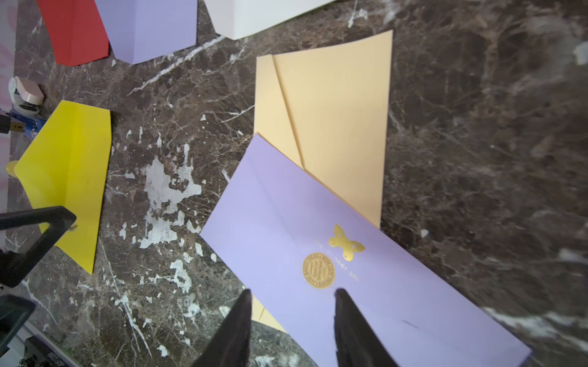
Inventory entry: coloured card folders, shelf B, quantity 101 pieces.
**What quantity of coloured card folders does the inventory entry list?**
101 pieces

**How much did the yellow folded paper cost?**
Can't tell from the photo.

**Tell me the distance from the camera to the round gold seal near (x=318, y=270).**
16.1 cm

**Tell me how far into the scene the point at (x=302, y=257) sits, measured from the camera.**
16.6 cm

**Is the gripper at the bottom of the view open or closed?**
It looks open.

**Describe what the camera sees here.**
Several folded pieces of paper or card in purple, cream, yellow, red and white lie on a dark, marbled surface with pale veins. A purple one near the middle has gold decorations and partly covers a cream one. Dark gripper parts show at the left and bottom edges.

